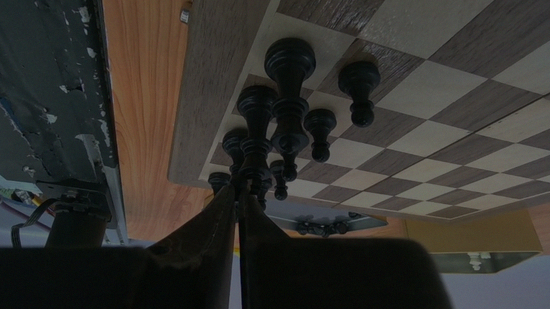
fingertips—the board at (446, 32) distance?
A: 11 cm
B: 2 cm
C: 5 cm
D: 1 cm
A
